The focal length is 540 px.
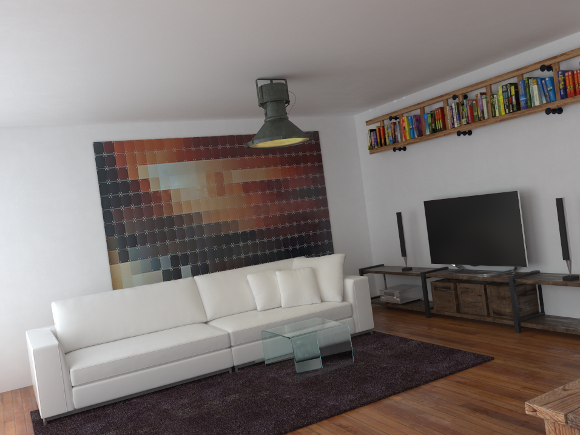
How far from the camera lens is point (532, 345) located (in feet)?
14.5

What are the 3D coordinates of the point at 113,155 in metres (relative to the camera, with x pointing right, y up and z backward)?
(-1.86, 0.65, -5.66)

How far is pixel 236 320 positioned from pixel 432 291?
220 cm

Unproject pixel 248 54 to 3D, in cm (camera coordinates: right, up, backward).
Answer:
(-30, 117, -386)

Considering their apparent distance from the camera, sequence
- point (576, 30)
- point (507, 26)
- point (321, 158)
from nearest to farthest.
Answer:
1. point (507, 26)
2. point (576, 30)
3. point (321, 158)

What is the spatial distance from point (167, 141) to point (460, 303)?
3.57 metres

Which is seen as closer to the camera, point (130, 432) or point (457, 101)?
point (130, 432)

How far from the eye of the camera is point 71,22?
289 cm

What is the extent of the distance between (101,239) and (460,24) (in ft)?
13.0

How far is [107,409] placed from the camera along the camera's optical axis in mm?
4134

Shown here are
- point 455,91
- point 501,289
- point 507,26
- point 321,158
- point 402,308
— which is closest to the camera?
point 507,26

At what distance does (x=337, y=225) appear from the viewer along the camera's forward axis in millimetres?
6977

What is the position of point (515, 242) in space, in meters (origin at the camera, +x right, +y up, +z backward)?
(2.08, -0.24, -4.98)

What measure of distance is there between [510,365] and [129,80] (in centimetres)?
360

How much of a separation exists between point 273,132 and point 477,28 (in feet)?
5.66

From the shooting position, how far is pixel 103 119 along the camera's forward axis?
5.40 metres

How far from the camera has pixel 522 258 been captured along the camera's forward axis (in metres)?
4.93

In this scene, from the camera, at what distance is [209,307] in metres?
5.17

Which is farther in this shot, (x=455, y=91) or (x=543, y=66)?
(x=455, y=91)

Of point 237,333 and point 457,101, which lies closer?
point 237,333

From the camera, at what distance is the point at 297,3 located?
3.03m

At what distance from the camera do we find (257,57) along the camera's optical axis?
3.97m

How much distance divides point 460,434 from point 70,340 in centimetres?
322
